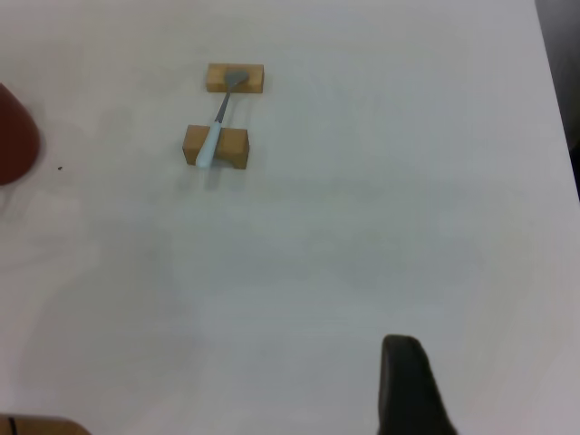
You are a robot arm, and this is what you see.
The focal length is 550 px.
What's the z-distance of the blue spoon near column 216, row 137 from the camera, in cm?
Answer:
55.1 cm
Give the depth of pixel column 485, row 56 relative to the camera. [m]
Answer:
0.678 m
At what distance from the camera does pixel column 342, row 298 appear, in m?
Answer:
0.528 m
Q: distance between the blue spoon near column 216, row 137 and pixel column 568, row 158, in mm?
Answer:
382 mm
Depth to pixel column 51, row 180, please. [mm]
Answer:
593 mm
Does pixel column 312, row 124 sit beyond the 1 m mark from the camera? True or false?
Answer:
false
